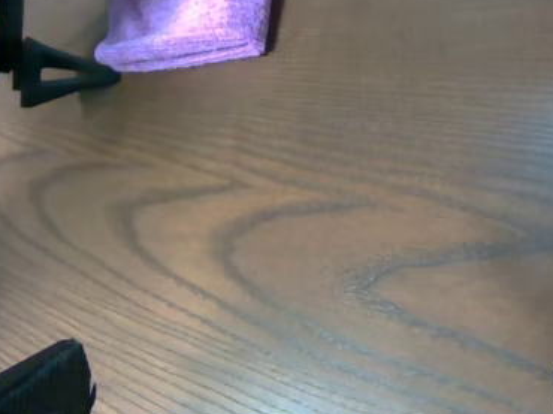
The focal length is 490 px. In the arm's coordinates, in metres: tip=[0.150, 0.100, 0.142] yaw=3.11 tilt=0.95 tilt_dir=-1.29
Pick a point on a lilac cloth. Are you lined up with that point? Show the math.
Lilac cloth: pixel (192, 18)
Spot straight below the gripper: (447, 410)
Error right in the picture ≈ -0.154 m
Error up in the picture ≈ 0.271 m
Picture right, in the arm's axes = (cos(yaw), sin(yaw)) = (cos(3.11), sin(3.11)) = (-1.000, 0.032)
Picture up, in the arm's axes = (-sin(yaw), cos(yaw)) = (-0.032, -1.000)
Move = error right × picture right + error up × picture up = -0.154 × (-1.000, 0.032) + 0.271 × (-0.032, -1.000) = (0.145, -0.276) m
New position = tip + move = (0.150, 0.100) + (0.145, -0.276) = (0.295, -0.176) m
Length of the move = √(0.145² + (-0.276)²) = 0.312 m
Lined up (within 0.02 m)? 0.312 ≥ 0.02, so no
